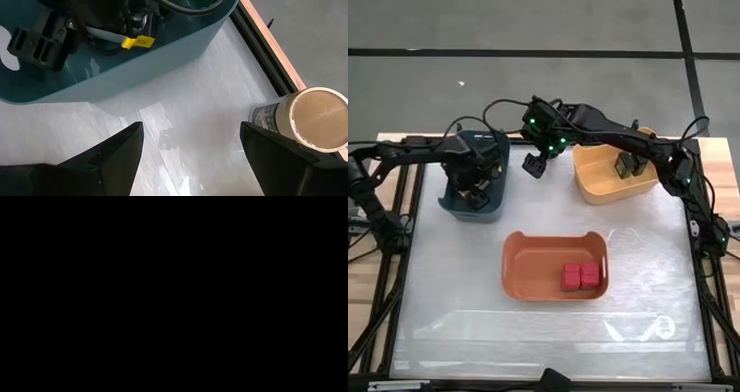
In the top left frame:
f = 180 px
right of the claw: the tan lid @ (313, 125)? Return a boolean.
true

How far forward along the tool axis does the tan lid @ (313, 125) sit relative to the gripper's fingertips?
about 5 cm

